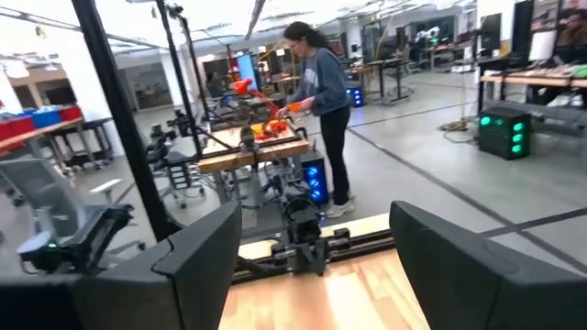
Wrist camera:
What depth does the camera see the spot at pixel [458, 184] at? No need to be exact.

Approximately 2.9 meters

What's the straight distance from the spot at pixel [458, 184] over to the spot at pixel [94, 173]? No need to be exact.

Approximately 5.0 meters

If you stretched a string from the spot at pixel [85, 178] straight to the spot at pixel [152, 93], how long would it be? No need to be exact.

Approximately 1.7 meters

Report the depth value at the spot at pixel [152, 93]. No need to be exact.

Approximately 5.0 meters

Find which of the spot at pixel [509, 185] and the spot at pixel [227, 195] lies farther from the camera.

The spot at pixel [509, 185]

Need the closer of the spot at pixel [178, 157] and the spot at pixel [85, 178] to the camera.

The spot at pixel [178, 157]

Work out how far the spot at pixel [94, 173] is from the camera's viewpoint. No need to be exact.

Approximately 4.6 meters

